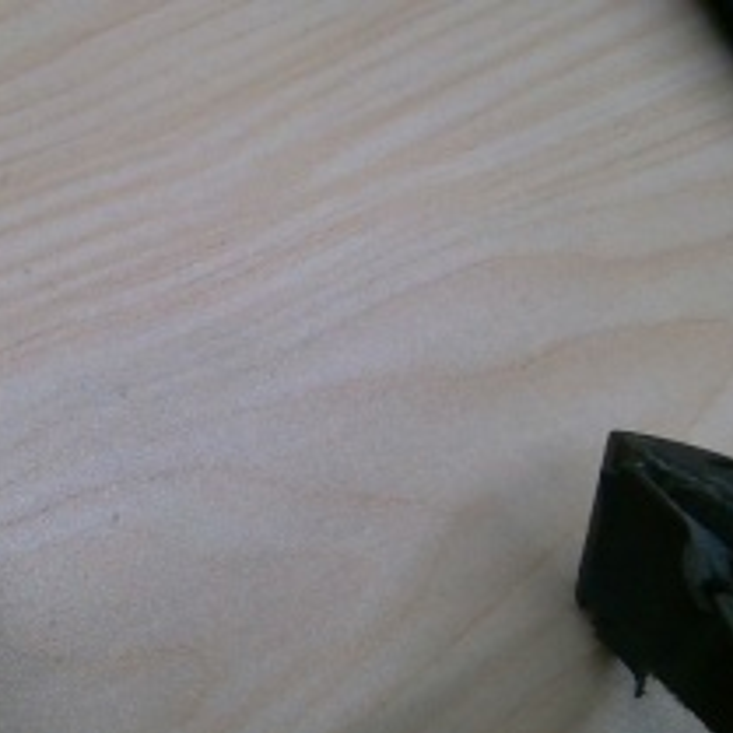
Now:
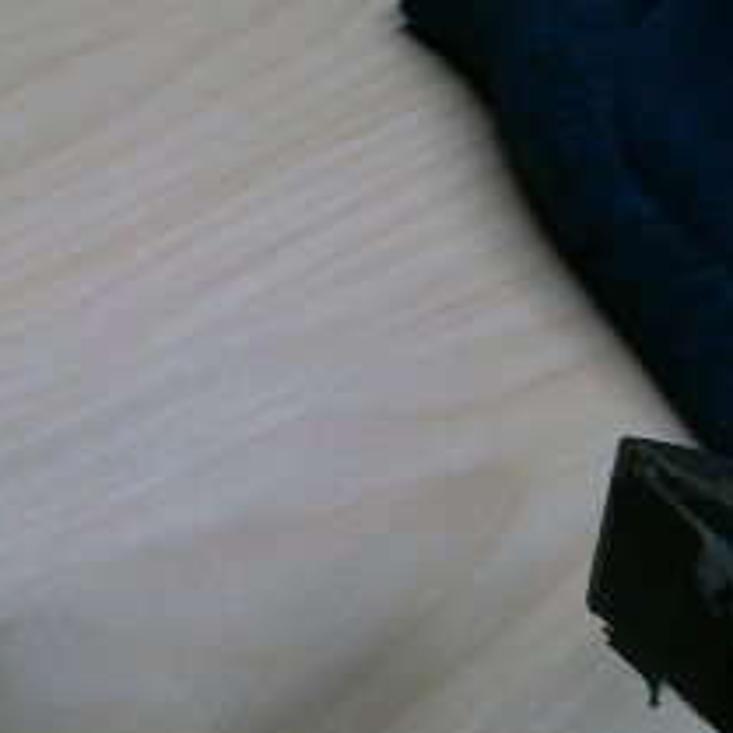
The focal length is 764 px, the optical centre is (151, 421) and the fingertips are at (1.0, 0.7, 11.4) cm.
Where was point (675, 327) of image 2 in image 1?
out of view
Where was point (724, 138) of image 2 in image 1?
out of view
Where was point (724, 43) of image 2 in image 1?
out of view
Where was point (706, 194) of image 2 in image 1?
out of view
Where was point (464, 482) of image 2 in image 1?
[675, 331]
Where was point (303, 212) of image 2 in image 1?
[468, 52]
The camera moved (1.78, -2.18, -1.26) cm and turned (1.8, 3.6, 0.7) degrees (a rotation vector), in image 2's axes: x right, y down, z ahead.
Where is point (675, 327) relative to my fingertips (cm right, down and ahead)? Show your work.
In image 1: out of view, so can't triangulate
Depth by eye ≈ 14.2 cm
Right of the camera = (x - centre x) · depth / focal length = (675 - 151) · 14.2 / 764 = 9.7 cm
Down from the camera = (y - centre y) · depth / focal length = (327 - 421) · 14.2 / 764 = -1.7 cm
Offset = (right, down, depth) - fingertips = (9.7, -1.7, 14.2) - (1.0, 0.7, 11.4) = (8.7, -2.4, 2.8) cm
If I closed now, would that point be between the fingertips? no
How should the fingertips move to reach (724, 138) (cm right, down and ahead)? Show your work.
In image 1: out of view, so can't triangulate
Depth by eye ≈ 14.1 cm
Right of the camera = (x - centre x) · depth / focal length = (724 - 151) · 14.1 / 764 = 10.6 cm
Down from the camera = (y - centre y) · depth / focal length = (138 - 421) · 14.1 / 764 = -5.2 cm
Offset = (right, down, depth) - fingertips = (10.6, -5.2, 14.1) - (1.0, 0.7, 11.4) = (9.6, -5.9, 2.7) cm
If I closed now, would that point be between the fingertips? no
